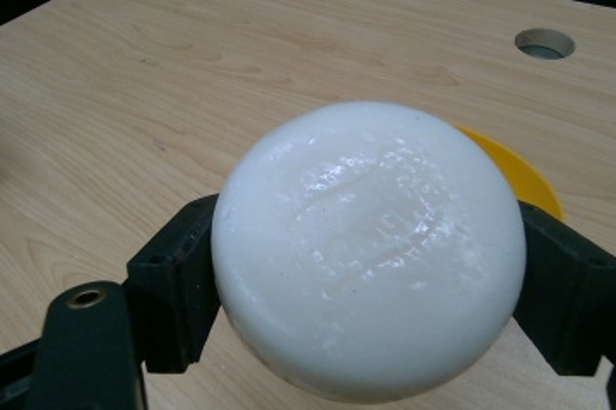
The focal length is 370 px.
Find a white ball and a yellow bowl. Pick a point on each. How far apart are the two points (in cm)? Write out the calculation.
White ball: pixel (368, 248), depth ≈ 7.1 cm
Yellow bowl: pixel (531, 188), depth ≈ 17.8 cm
Difference in the image plane ≈ 9.2 cm
Depth difference = 17.8 - 7.1 = 10.7 cm
Total distance = √(difference in the image plane² + depth difference²) = √(9.2² + 10.7²) = 14.1 cm
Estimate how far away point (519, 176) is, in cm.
18.3
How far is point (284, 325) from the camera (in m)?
0.067
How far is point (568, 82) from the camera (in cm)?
29.8
